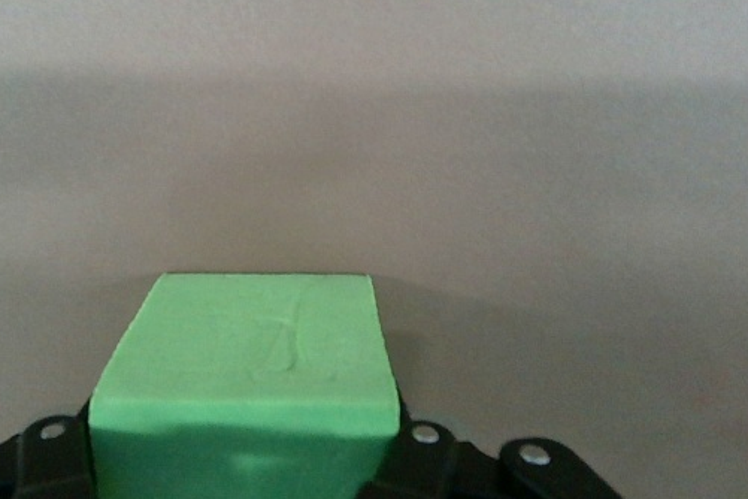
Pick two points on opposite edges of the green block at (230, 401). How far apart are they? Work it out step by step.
Actual size: about 5.6 cm
Opposite edges: (91, 401), (397, 401)
Size in pixels = 397 - 91 = 306 px
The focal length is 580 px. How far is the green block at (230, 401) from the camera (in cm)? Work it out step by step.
Distance = focal length * actual size / size in pixels = 580 * 5.6 / 306 = 10.6 cm
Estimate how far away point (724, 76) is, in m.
0.143
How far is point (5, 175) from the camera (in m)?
0.159
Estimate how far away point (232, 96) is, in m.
0.150
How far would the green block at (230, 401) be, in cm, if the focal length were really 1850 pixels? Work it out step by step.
Distance = focal length * actual size / size in pixels = 1850 * 5.6 / 306 = 33.9 cm
